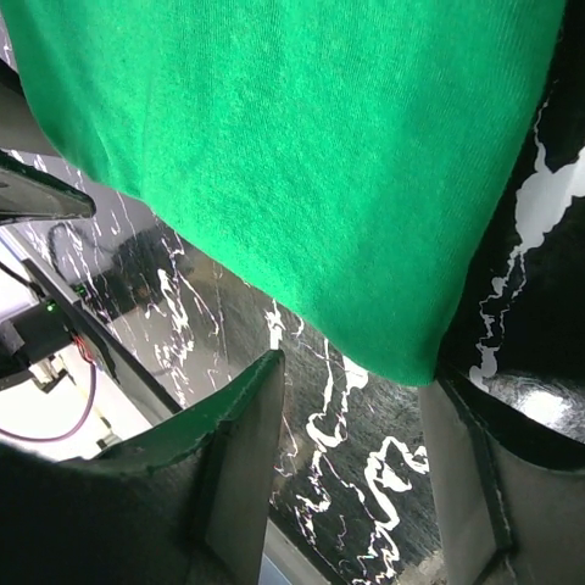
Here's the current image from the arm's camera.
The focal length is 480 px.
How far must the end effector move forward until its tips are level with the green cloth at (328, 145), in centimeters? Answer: 2.0cm
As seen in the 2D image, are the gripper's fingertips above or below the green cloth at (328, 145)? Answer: Below
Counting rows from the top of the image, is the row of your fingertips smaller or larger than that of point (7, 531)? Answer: Smaller
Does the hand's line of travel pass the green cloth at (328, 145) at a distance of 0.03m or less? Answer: No
